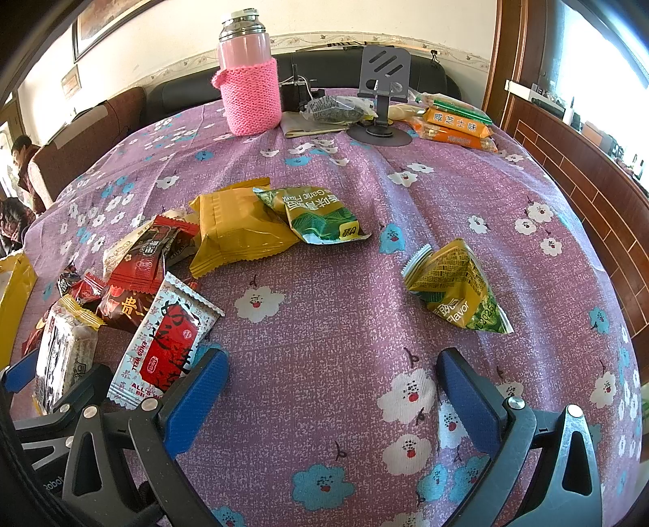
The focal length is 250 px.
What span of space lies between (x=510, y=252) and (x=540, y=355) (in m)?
0.081

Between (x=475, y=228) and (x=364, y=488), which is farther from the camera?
(x=475, y=228)

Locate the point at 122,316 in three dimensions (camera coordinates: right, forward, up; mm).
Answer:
(-108, 95, -20)

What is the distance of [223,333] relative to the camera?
0.120 m

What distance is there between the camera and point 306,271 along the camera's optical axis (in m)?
0.143

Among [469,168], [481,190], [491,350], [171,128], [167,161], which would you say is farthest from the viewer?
[171,128]

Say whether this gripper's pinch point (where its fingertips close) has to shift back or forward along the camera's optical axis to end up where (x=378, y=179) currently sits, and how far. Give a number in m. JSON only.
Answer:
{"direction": "forward", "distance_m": 0.050}

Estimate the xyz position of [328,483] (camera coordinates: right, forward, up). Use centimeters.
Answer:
(-0.1, 7.8, -8.4)

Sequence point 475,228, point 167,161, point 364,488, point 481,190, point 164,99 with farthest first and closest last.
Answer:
point 164,99
point 167,161
point 481,190
point 475,228
point 364,488

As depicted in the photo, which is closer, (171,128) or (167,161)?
(167,161)

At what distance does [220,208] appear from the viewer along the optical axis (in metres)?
0.139

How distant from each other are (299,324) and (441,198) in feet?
0.485

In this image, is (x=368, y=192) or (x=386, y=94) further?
(x=386, y=94)

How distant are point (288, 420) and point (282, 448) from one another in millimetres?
14

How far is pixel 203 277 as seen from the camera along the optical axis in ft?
0.462

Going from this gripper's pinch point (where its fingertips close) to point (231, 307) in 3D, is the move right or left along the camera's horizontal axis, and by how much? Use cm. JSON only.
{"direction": "left", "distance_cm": 5.6}

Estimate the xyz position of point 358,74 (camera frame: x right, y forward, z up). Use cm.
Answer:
(14.0, 95.2, 104.2)

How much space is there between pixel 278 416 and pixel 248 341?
4.1cm

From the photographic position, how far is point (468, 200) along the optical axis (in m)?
0.180

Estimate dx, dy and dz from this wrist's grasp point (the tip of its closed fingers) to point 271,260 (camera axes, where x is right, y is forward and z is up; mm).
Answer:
(-37, 19, 48)

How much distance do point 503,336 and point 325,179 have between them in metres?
0.170

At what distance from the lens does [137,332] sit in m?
0.088

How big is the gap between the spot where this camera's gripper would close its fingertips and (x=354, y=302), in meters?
0.027

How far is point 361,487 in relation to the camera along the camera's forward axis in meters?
0.076

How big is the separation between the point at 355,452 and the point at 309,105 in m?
0.353

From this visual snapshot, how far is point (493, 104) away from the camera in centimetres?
90.6

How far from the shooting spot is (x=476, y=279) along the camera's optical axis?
0.100 metres
